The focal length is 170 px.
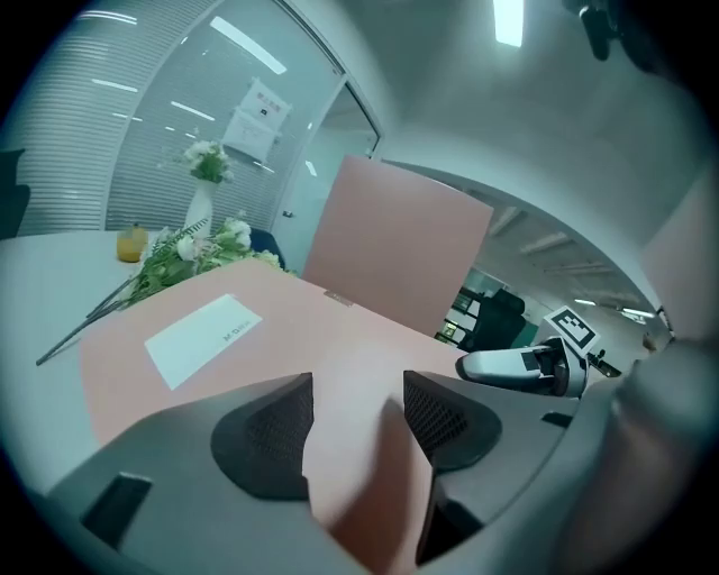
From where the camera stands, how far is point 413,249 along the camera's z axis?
23.6cm

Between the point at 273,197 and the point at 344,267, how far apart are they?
1246mm

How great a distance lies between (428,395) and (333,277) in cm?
22.4

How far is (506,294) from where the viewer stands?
1312 millimetres

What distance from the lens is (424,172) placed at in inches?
70.01

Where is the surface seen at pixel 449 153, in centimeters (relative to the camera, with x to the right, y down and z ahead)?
(109.0, -162.2, 152.6)

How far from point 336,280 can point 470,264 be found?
0.21 m

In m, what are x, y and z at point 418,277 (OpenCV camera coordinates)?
(0.091, -0.019, 0.243)

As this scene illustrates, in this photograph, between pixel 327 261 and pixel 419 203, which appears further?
pixel 327 261

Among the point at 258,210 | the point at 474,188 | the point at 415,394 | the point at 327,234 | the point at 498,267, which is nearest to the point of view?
the point at 415,394

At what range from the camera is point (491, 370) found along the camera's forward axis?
11.4 centimetres

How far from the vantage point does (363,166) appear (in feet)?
0.74

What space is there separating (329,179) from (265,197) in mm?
1043

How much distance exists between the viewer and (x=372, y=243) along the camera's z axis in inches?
9.71

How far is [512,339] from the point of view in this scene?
4.184 ft

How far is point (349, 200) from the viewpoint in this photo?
24.0 centimetres

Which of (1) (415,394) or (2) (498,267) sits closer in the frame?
(1) (415,394)

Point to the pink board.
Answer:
(260, 338)
